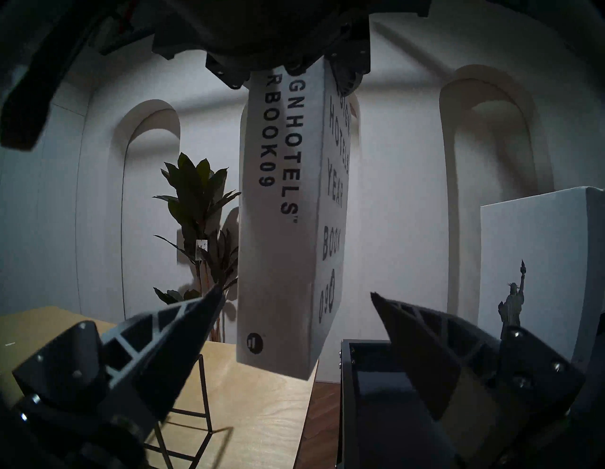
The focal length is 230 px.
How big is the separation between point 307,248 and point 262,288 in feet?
0.112

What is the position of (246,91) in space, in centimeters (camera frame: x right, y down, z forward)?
(-36.5, -99.5, 151.2)

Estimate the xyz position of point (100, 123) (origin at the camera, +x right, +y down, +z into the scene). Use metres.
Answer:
(-1.836, -1.027, 1.773)

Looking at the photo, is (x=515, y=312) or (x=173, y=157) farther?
(x=173, y=157)

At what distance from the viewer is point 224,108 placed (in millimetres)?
1542

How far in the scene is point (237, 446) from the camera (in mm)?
281

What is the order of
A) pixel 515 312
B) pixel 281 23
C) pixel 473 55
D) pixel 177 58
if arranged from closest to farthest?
pixel 281 23 < pixel 515 312 < pixel 473 55 < pixel 177 58

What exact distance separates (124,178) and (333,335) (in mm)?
2255

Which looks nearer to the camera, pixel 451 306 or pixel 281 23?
pixel 281 23

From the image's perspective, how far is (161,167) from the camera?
1852mm

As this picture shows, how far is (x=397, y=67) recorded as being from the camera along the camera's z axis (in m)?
1.330

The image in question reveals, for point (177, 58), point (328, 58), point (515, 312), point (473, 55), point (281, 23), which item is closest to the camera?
point (281, 23)

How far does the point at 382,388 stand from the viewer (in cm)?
31.8

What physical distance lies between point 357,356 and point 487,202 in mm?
1611

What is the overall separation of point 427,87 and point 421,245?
0.999 m

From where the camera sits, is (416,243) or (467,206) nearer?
(416,243)

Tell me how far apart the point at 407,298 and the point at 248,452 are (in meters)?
1.250

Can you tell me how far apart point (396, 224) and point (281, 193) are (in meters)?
1.336

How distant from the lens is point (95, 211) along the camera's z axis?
1.761 metres

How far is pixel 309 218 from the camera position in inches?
4.62

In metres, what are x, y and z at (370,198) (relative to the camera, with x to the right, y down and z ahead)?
(0.422, -0.213, 1.356)

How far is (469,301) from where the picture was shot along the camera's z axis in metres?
1.399

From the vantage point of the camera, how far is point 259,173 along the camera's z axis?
0.126 metres
